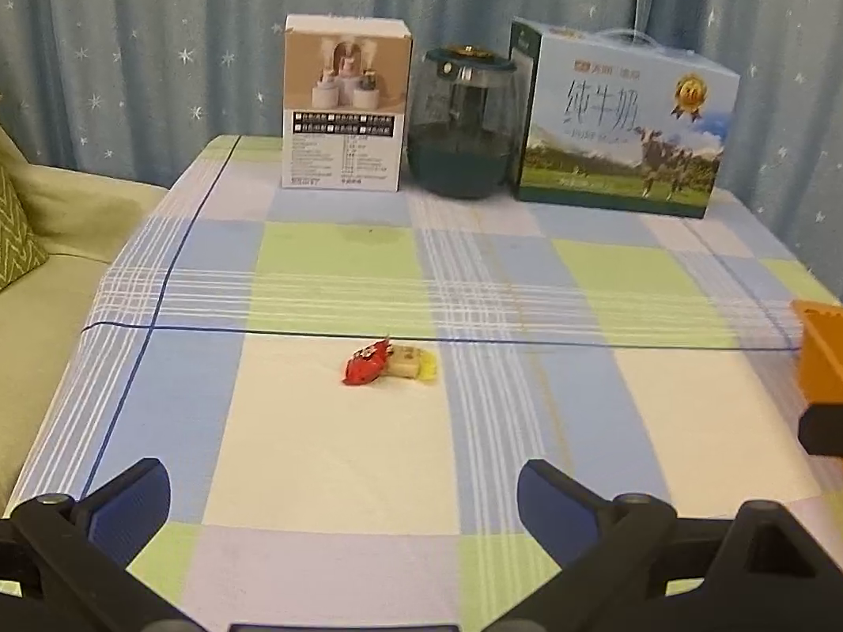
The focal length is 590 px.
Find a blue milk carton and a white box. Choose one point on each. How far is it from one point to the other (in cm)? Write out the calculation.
Blue milk carton: pixel (625, 123), depth ≈ 60.5 cm
White box: pixel (344, 66), depth ≈ 57.9 cm
Offset across the image ≈ 32.8 cm
Depth offset = 60.5 - 57.9 = 2.6 cm
Total distance = sqrt(offset across the image^2 + depth offset^2) = sqrt(32.8^2 + 2.6^2) = 32.9 cm
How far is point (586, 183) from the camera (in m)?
0.649
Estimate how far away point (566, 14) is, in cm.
69.9
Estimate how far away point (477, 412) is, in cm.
39.4
